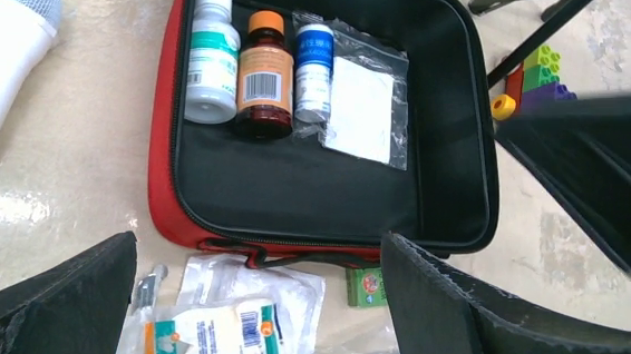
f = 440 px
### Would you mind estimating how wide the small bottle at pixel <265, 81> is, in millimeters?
40

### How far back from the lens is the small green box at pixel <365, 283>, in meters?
0.351

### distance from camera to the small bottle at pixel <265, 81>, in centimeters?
31.7

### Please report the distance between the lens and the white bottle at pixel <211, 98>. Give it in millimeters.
298

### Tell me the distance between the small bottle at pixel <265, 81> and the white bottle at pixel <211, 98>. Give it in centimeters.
4.4

